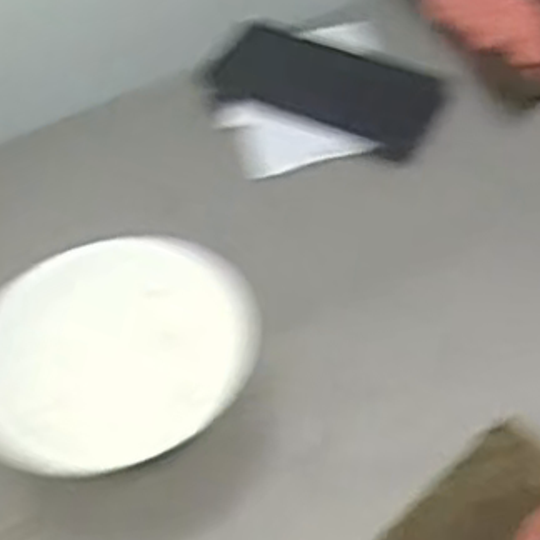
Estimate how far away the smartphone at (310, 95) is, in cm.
76.1
